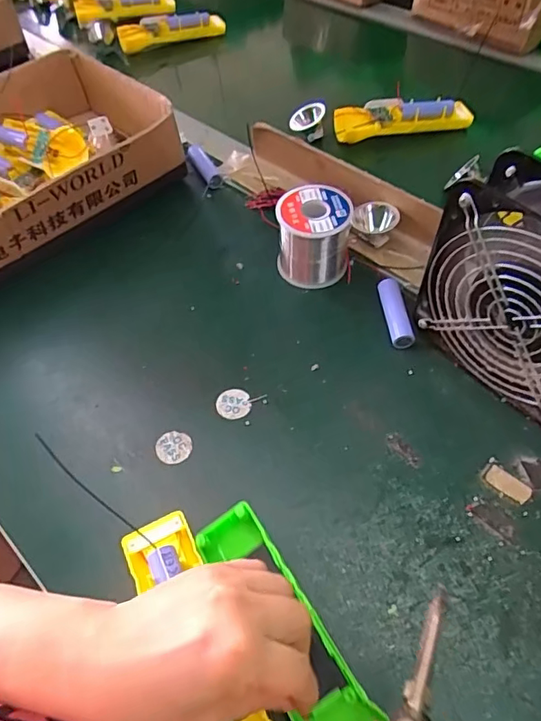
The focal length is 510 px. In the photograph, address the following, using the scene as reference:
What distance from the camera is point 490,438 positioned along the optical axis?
377 mm

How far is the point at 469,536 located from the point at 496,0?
2.393 ft

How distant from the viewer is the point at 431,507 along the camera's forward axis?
0.350 meters

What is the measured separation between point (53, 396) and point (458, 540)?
13.01 inches

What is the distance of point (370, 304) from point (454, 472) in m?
0.161

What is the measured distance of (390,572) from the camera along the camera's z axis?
0.327 m

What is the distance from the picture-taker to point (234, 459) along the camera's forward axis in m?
0.378

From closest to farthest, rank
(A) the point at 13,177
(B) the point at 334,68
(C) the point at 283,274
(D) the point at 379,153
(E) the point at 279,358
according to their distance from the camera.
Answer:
(E) the point at 279,358, (C) the point at 283,274, (A) the point at 13,177, (D) the point at 379,153, (B) the point at 334,68

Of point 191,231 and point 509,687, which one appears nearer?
point 509,687

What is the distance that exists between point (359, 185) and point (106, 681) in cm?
44.1

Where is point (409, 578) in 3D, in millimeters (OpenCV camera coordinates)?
(88, 138, 324)

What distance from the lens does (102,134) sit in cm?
52.0

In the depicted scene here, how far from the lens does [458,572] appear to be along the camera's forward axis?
1.067ft

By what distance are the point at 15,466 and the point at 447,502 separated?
1.053 ft

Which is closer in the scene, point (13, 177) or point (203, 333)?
point (203, 333)

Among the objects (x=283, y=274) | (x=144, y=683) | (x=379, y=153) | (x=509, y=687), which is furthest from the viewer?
(x=379, y=153)

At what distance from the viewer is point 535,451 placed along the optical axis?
369 mm

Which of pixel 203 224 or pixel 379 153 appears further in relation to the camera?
pixel 379 153

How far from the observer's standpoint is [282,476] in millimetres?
368

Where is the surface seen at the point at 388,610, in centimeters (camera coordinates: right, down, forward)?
(7.2, 15.3, 31.4)

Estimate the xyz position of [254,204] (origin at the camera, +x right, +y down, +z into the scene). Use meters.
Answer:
(-0.017, -0.164, 0.539)

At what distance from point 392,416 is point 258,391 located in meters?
0.106

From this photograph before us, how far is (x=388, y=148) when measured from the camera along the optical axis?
2.061 feet
